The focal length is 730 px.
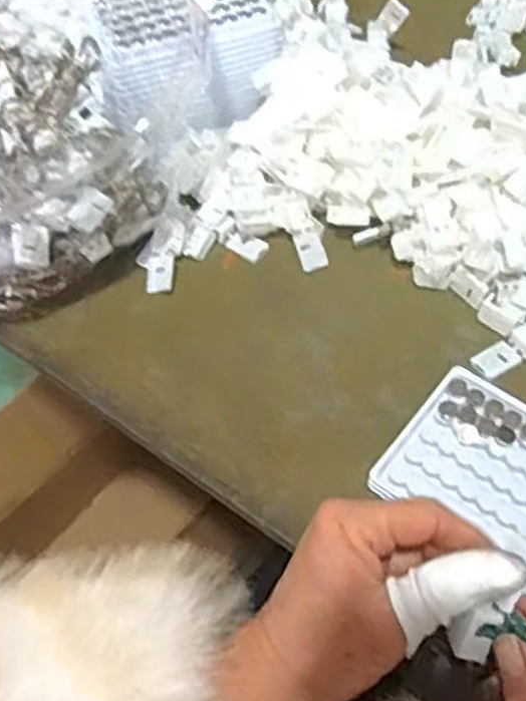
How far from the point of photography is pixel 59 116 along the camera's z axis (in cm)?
48.4

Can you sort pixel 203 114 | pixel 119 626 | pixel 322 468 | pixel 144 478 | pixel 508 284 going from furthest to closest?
1. pixel 144 478
2. pixel 203 114
3. pixel 508 284
4. pixel 322 468
5. pixel 119 626

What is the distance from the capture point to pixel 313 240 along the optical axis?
0.510 m

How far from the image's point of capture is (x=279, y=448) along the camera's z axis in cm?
43.7

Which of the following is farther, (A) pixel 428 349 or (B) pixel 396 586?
(A) pixel 428 349

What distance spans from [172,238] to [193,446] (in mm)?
159

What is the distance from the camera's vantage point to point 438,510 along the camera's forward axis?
12.36 inches

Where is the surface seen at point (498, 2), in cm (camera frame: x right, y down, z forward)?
(22.3, -33.0, 67.1)

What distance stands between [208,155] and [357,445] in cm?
24.0

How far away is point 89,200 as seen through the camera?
1.474 ft

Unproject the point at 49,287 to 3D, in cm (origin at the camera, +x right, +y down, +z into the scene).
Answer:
(-13.7, -4.1, 46.9)

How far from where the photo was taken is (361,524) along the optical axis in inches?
11.92

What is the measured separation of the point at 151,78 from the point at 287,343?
214mm

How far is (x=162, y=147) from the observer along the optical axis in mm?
516

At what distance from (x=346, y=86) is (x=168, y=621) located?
0.391m

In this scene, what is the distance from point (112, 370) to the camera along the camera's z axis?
46.6cm

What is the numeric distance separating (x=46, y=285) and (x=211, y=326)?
0.357 feet

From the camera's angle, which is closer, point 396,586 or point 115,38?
point 396,586

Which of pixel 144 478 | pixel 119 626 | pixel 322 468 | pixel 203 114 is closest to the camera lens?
pixel 119 626

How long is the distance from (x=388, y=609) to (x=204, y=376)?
0.213 metres

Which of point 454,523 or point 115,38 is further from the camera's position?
point 115,38

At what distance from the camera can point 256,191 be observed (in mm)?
513

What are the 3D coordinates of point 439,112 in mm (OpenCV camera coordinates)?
(126, -170, 509)
